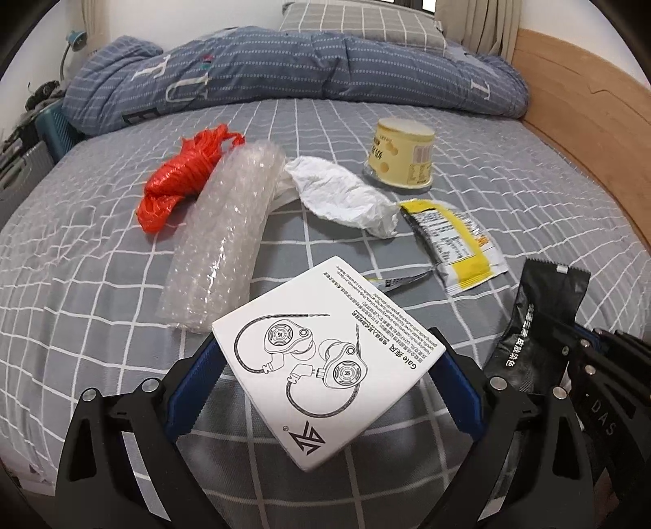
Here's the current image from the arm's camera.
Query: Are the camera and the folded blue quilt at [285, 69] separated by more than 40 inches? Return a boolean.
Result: False
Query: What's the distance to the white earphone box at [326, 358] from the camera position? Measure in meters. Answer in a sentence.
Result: The distance from the camera to the white earphone box at [326, 358] is 0.087 meters.
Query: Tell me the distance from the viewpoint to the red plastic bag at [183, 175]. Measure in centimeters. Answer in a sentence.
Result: The red plastic bag at [183, 175] has a depth from the camera of 21.1 centimeters.
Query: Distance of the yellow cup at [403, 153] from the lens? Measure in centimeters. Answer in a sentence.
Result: Measured from the camera, the yellow cup at [403, 153] is 23.4 centimeters away.
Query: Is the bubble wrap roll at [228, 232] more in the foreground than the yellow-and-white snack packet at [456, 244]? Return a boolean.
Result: True
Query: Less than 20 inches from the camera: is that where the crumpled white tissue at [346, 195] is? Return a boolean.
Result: True
